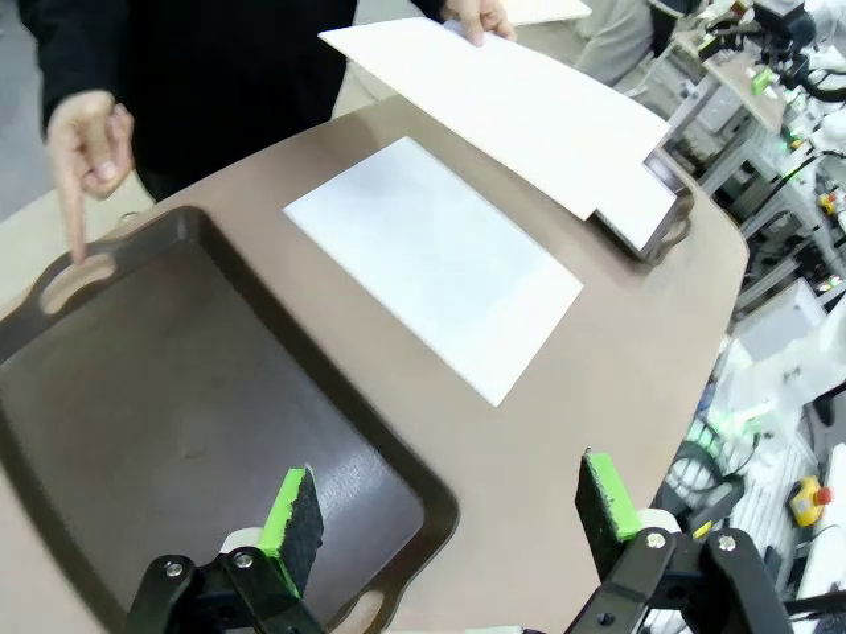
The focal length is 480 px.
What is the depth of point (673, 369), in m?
0.569
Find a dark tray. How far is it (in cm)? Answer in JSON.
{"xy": [163, 402], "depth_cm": 35.7}
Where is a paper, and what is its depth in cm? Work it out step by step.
Location: (444, 260)
Endpoints: (347, 171), (539, 346)
Apparent size = sqrt((539 - 347)**2 + (346 - 171)**2) = 260 px
Physical size ~ 29.9 cm
Depth = focal length * physical size / apparent size = 480 * 29.9 / 260 = 55.2 cm
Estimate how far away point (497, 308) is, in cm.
51.7
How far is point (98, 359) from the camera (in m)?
0.351
